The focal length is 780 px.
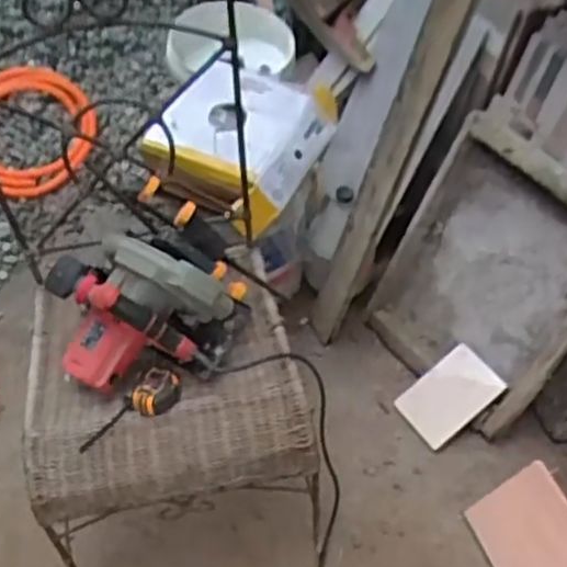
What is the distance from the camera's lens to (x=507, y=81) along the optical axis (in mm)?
1624

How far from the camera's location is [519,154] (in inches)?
63.84

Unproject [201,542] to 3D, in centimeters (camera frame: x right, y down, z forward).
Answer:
(-16.1, 50.5, 148.8)

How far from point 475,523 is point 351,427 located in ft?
1.10

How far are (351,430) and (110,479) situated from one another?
26.91 inches

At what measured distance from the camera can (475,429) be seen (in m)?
1.62

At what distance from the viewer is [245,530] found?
1.52 metres

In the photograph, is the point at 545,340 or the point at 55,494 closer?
the point at 55,494

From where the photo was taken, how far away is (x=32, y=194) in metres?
2.24

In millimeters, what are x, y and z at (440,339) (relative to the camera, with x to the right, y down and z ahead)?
(344, 123, 1701)

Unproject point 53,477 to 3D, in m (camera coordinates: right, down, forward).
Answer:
(-0.336, 0.284, 1.116)

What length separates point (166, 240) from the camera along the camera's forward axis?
48.39 inches

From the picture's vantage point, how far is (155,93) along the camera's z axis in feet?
8.40

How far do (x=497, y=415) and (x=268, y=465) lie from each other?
2.038 feet

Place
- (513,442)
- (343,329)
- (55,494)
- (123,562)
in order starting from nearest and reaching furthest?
(55,494), (123,562), (513,442), (343,329)

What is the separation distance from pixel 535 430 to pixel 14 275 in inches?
53.55

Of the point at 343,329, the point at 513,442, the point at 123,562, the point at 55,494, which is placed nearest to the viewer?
the point at 55,494

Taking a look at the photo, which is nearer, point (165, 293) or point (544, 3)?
point (165, 293)

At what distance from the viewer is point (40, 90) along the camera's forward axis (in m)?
2.38

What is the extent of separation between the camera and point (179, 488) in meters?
1.17

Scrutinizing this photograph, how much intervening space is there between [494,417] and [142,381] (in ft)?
2.57

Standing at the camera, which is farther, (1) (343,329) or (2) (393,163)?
(1) (343,329)

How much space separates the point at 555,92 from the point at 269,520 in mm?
1023
